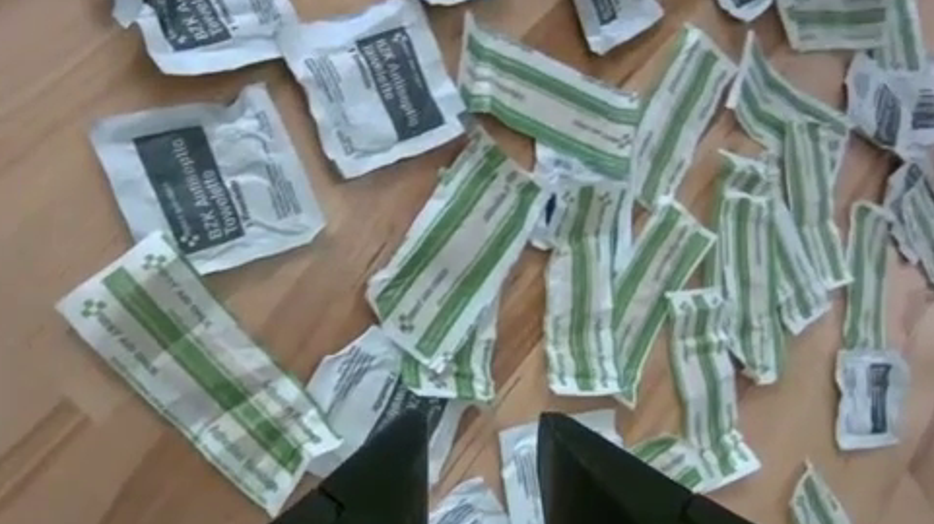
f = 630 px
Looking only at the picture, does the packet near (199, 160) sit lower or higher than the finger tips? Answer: higher
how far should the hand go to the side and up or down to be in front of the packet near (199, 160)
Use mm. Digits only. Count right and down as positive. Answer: (-78, -41)
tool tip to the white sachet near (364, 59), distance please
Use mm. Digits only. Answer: 155
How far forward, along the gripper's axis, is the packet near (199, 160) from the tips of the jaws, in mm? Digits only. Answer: 96
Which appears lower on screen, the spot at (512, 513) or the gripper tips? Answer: the spot at (512, 513)
